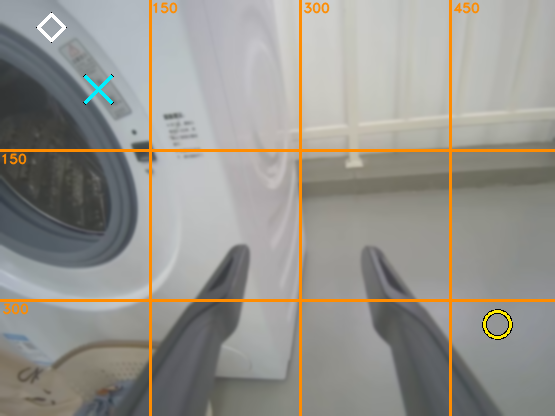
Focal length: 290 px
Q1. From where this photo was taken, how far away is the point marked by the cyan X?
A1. 31.4cm or so.

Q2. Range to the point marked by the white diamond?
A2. Looks like 29.0cm.

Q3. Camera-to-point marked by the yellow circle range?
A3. The depth is 54.3cm.

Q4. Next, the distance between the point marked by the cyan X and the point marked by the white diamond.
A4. It's about 6.5cm.

